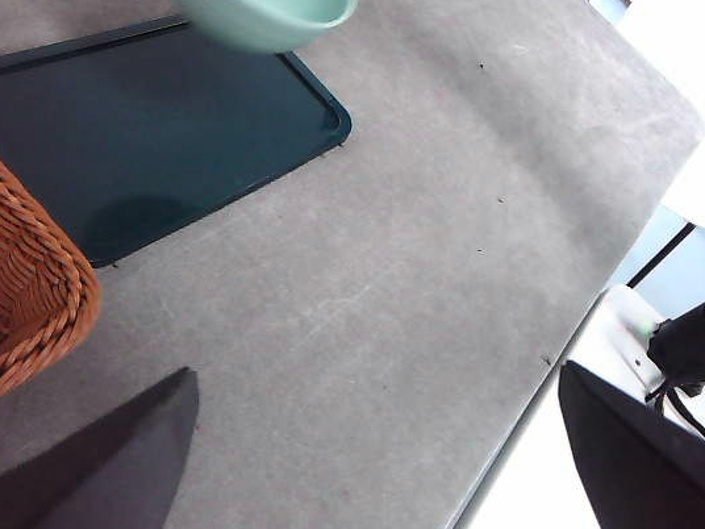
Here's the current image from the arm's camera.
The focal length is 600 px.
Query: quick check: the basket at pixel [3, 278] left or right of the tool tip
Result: I'm going with left.
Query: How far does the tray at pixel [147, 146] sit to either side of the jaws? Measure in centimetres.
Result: 16.5 cm to the left.
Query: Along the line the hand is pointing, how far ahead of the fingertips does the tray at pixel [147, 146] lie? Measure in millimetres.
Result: Looks like 312 mm.
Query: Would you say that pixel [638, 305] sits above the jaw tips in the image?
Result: Yes.
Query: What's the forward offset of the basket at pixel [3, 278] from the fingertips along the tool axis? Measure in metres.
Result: 0.173 m along the approach axis.
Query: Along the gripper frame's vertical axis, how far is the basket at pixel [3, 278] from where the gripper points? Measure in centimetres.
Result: The gripper should go 5.5 cm down.
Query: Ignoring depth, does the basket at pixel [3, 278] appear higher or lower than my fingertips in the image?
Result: The basket at pixel [3, 278] is higher in the image.
